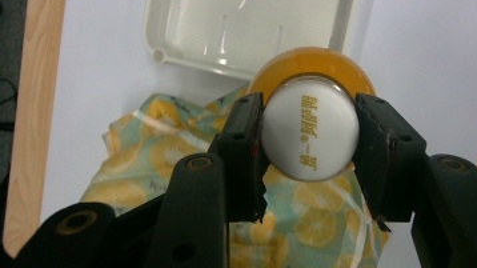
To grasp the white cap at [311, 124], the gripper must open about 30 mm.
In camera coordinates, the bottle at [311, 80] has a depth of 93 mm.
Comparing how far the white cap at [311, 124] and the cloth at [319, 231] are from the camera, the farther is the cloth.
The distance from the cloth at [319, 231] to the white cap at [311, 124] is 238 mm.
